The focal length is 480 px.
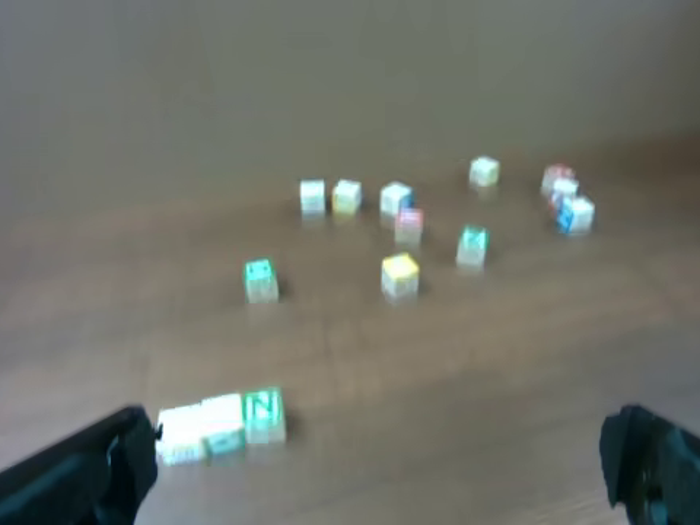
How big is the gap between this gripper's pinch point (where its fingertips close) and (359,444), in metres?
0.295

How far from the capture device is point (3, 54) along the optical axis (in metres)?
0.528

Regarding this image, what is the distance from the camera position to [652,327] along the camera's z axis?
0.448 metres

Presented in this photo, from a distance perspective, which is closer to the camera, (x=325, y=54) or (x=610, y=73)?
(x=325, y=54)

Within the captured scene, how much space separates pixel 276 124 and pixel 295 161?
0.195ft

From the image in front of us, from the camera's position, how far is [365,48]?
604 mm

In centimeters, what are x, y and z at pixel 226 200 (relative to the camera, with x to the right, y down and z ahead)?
(-16.6, -8.4, 65.9)

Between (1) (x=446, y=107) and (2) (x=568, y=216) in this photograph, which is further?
(1) (x=446, y=107)

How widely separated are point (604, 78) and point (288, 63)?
486mm

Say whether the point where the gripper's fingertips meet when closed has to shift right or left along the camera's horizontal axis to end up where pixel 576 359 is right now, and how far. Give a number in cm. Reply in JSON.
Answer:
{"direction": "right", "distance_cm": 20.4}

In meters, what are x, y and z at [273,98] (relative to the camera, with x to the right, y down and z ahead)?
(-0.097, -0.211, 0.617)

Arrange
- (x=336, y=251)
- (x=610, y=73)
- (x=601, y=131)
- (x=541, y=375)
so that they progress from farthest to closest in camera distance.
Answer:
(x=601, y=131) > (x=610, y=73) > (x=336, y=251) > (x=541, y=375)

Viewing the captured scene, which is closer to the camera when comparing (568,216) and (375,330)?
(375,330)

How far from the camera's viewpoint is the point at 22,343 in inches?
18.49

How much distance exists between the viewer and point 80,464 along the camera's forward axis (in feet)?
0.249

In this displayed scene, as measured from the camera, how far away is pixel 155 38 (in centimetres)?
54.8

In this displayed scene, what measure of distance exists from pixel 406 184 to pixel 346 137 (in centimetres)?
10.7

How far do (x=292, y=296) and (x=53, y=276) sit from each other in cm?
27.2

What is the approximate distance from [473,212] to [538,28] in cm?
27.6

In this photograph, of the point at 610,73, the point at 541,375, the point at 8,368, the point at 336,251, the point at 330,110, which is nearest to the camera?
the point at 541,375

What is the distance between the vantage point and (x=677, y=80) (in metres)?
0.737

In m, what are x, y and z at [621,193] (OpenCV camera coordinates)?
(0.388, -0.099, 0.645)

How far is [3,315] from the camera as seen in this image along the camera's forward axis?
1.646ft

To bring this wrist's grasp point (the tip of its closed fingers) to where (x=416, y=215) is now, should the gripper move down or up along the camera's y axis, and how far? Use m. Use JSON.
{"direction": "up", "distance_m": 0.090}

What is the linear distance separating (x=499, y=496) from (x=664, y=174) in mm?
595

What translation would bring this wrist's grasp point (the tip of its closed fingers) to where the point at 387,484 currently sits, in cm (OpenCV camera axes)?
(2.1, 12.8, 24.8)

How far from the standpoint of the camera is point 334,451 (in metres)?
0.366
